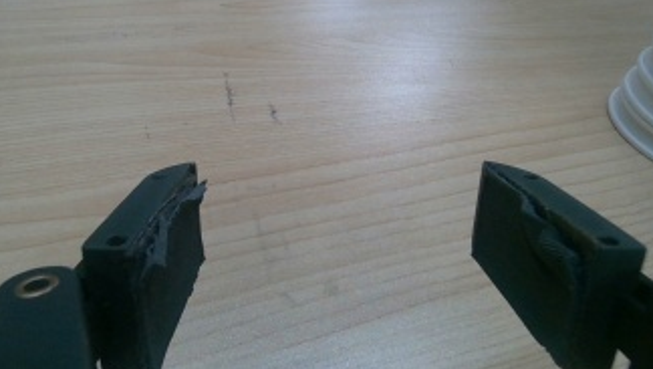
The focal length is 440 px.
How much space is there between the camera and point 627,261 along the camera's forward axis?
70mm

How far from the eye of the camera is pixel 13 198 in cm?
17.0

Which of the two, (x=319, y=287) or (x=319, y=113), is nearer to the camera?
(x=319, y=287)

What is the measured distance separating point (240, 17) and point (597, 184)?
0.229 meters

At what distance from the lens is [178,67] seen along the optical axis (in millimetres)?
242

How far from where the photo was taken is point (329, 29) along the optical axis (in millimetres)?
289

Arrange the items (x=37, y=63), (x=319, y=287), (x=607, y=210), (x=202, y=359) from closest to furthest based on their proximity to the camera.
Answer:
(x=202, y=359)
(x=319, y=287)
(x=607, y=210)
(x=37, y=63)

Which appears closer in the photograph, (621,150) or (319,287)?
(319,287)

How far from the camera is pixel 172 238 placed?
8.0 cm

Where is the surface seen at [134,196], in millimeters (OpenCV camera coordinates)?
(-37, 2, 82)

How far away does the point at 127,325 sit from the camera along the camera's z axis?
68mm

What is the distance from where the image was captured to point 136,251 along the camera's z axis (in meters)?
0.066

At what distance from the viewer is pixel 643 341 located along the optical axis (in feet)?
0.224

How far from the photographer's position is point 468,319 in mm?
163

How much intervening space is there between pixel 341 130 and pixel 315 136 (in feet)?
0.048

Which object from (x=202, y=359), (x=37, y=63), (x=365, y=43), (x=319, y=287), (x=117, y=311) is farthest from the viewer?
(x=365, y=43)

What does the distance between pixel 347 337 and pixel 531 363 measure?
6.2 centimetres

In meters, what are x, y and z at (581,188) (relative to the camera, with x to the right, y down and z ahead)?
(0.120, 0.002, 0.215)

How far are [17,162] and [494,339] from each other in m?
0.207

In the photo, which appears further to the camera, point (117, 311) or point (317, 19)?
point (317, 19)

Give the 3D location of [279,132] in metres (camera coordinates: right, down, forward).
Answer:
(-0.024, -0.026, 0.216)

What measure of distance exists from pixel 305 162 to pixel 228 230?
2.02 inches

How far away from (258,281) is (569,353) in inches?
4.22
